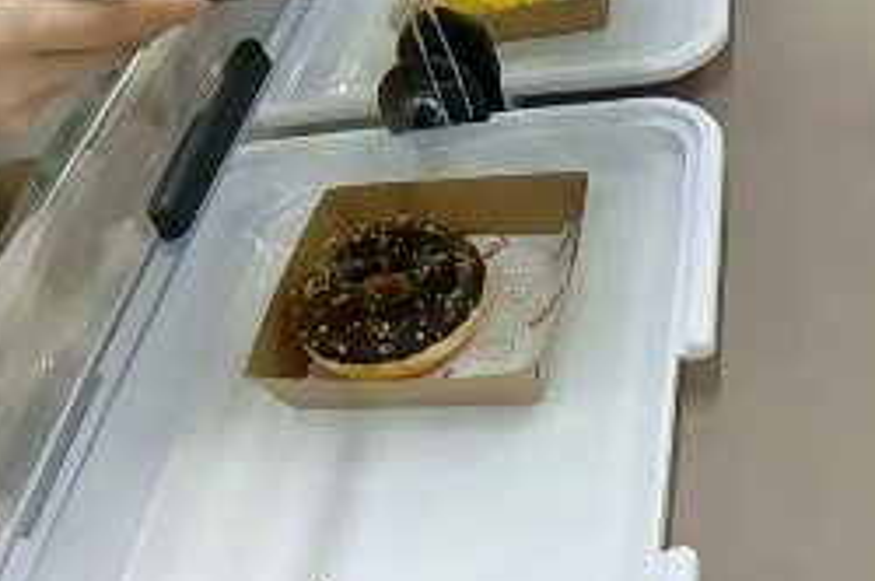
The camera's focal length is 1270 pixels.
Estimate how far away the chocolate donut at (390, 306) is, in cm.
60.8
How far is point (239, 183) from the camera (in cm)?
69.7
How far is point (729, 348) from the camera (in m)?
0.554
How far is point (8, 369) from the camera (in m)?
0.362
